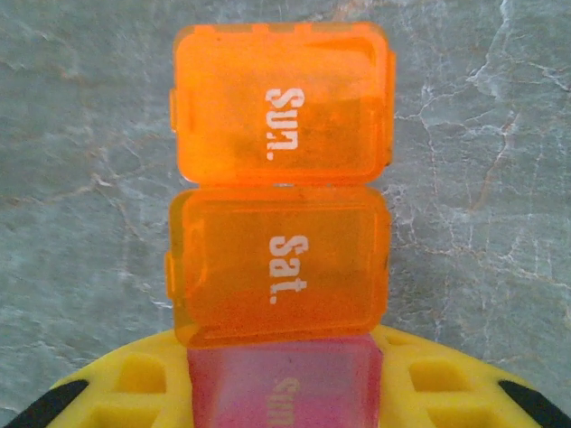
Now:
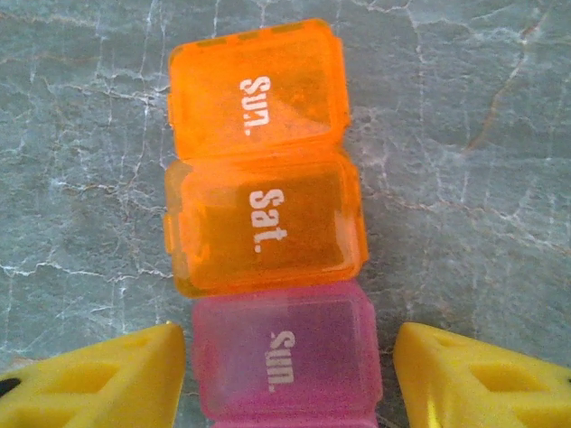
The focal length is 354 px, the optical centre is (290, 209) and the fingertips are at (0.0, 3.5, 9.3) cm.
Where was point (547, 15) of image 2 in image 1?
[520, 115]
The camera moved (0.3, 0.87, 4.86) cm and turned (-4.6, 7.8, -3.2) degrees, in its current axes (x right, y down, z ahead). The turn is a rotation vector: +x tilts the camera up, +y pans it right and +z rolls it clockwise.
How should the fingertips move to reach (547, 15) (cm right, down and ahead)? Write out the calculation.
Same point in image 1: (520, 115)
Lens distortion: small
Without the rotation = (520, 115) rotated by (4.6, -7.8, 3.2) degrees = (466, 103)
Shift in y = 103 − 15 = 88 px
Pixels from centre = 103 − 209 = -106 px
Depth = (focal length × move down − pixels from centre × move ahead) ÷ shift = (354 × 0.87 − (-106) × 4.86) ÷ 88 = (307.98 − (-515.16)) ÷ 88 = 823.14 ÷ 88 = 9.4 cm
Right of the camera = (x − centre x) × depth ÷ focal length = (547 − 290) × 9.4 ÷ 354 = 6.8 cm
Down from the camera = (y − centre y) × depth ÷ focal length = (15 − 209) × 9.4 ÷ 354 = -5.2 cm
From the fingertips = (right, down, depth) − fingertips = (6.8, -5.2, 9.4) − (0.0, 3.5, 9.3) = (6.8, -8.7, 0.1) cm
If I closed now, would that point be between the fingertips? no
